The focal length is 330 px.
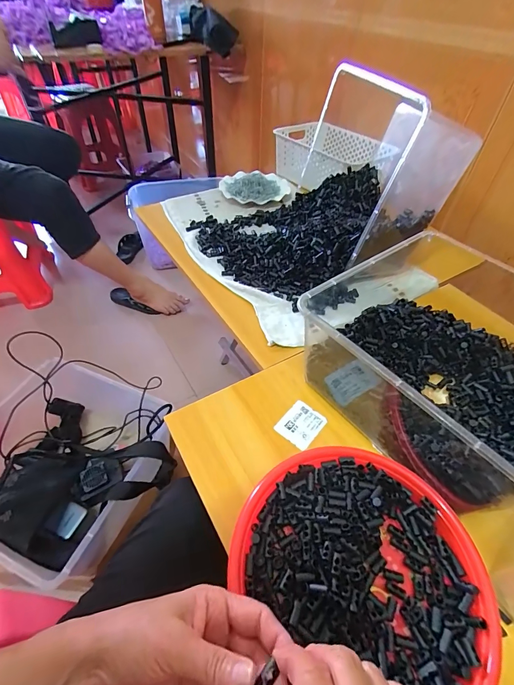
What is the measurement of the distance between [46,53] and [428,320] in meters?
1.28

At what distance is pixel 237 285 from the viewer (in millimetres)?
621

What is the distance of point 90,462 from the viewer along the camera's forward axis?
617 millimetres

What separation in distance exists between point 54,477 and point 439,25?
1.30m

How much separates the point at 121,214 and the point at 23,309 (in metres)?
0.59

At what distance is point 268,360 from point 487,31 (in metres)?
0.99

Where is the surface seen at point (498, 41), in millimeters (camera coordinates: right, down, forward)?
(590, -736, 815)

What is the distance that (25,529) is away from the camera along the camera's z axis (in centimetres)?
54.1

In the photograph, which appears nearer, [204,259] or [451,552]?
[451,552]

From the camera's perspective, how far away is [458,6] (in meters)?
0.78

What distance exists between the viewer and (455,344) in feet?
1.65

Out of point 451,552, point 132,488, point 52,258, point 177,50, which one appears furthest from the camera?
point 52,258

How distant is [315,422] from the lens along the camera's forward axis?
1.474 ft

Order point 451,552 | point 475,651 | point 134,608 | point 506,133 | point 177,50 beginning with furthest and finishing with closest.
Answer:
point 177,50 → point 506,133 → point 451,552 → point 475,651 → point 134,608

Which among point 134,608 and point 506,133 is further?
point 506,133

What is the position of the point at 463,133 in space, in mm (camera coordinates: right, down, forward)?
(333, -337, 536)

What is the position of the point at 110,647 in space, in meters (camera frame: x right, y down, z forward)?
(-0.094, 0.197, 0.214)

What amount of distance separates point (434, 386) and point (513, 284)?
0.51 metres

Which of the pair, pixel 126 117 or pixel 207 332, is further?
pixel 126 117

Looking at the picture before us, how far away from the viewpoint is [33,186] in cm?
90.9

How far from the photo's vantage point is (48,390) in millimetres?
657

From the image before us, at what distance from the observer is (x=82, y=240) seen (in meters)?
1.03

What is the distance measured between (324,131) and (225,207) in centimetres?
40.9
